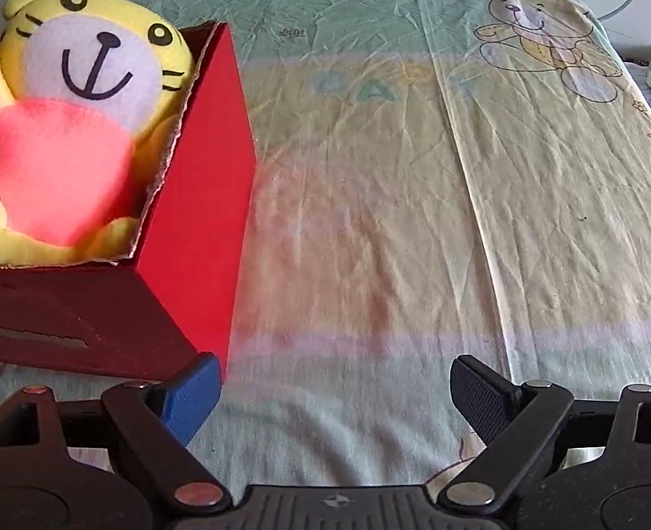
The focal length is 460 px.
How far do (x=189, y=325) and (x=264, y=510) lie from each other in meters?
0.17

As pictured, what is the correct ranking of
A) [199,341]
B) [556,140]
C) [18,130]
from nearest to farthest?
1. [18,130]
2. [199,341]
3. [556,140]

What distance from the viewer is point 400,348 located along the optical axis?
0.27 meters

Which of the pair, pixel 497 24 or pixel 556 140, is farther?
pixel 497 24

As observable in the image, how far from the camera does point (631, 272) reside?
0.919ft

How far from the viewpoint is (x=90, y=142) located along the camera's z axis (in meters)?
0.19

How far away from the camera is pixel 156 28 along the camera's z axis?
0.21m

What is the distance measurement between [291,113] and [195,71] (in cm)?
18.0

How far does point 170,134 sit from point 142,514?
181 millimetres

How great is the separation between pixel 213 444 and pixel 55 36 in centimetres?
23.1

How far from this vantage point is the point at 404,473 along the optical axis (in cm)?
23.0

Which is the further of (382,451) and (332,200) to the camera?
(332,200)

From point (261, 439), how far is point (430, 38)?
1.414 feet

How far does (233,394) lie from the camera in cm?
26.2

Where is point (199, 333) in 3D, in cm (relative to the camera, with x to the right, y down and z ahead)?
(-6.5, 3.5, 23.0)

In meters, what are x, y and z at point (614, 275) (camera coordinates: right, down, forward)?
(0.203, 0.009, 0.281)

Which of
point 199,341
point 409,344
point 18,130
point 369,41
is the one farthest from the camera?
point 369,41

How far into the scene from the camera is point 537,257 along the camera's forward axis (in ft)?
0.97

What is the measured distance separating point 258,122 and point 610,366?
0.34 m

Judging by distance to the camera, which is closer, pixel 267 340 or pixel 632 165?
pixel 267 340

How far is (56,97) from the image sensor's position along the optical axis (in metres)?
0.18

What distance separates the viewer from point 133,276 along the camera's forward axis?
16.5 cm

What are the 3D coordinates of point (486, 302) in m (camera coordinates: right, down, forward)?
(0.102, 0.024, 0.282)
